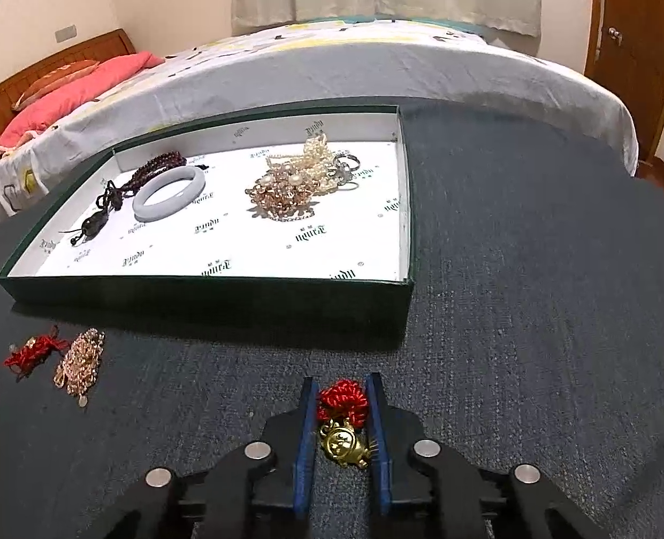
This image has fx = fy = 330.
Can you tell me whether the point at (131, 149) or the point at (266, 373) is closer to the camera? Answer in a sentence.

Measured from the camera, the closer of the point at (131, 149) and the point at (266, 373) is the point at (266, 373).

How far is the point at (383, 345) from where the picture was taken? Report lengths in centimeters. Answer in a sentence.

The estimated depth of the point at (383, 345) from the camera is 13.9 centimeters.

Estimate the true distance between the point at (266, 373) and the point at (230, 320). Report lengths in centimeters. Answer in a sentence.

The distance from the point at (266, 373) to the point at (230, 320) is 3.2 centimeters.

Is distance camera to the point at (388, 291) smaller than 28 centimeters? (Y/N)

Y

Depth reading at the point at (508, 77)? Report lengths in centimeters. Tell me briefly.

The camera depth at the point at (508, 77) is 37.3 centimeters.

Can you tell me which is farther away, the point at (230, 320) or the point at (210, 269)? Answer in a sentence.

Comparing the point at (210, 269) and the point at (230, 320), the more distant object is the point at (210, 269).

